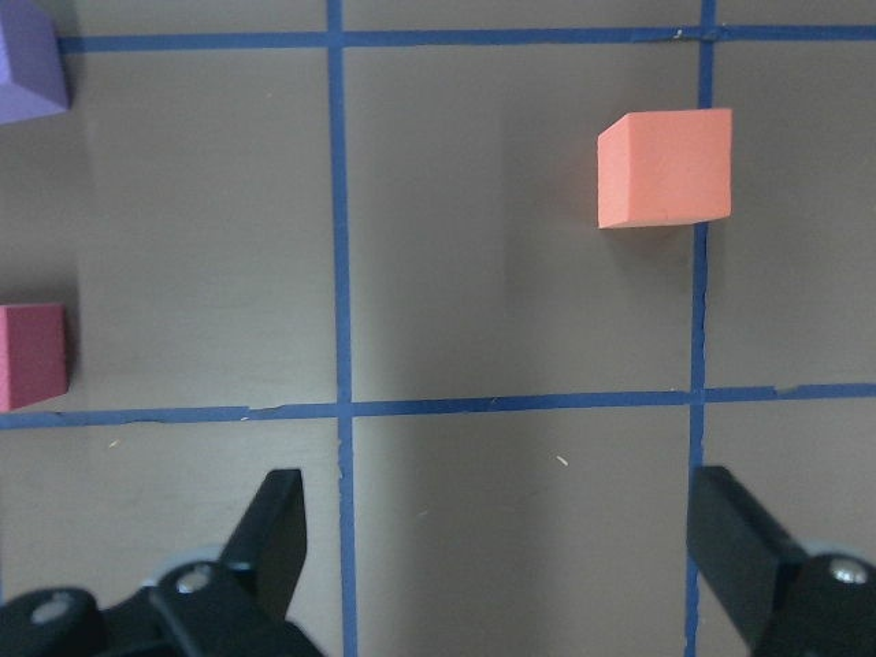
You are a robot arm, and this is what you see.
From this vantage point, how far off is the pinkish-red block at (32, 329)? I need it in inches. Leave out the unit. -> 15.1
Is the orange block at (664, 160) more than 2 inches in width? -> Yes.
